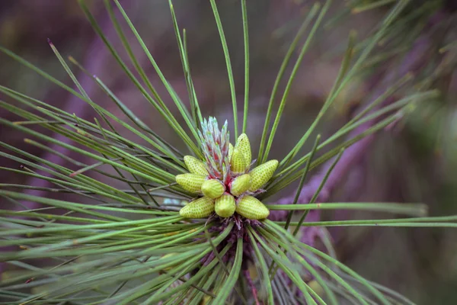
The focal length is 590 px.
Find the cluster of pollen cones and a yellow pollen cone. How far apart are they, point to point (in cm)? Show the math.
Cluster of pollen cones: pixel (225, 177), depth: about 26.2 cm
Yellow pollen cone: pixel (198, 208), depth: about 25.6 cm
Gap across the image: about 1.8 cm
Depth gap = 26.2 - 25.6 = 0.6 cm
Total distance = sqrt(gap across the image^2 + depth gap^2) = sqrt(1.8^2 + 0.6^2) = 1.9 cm
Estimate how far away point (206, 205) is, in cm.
25.9
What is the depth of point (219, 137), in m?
0.262
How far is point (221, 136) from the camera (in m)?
0.262
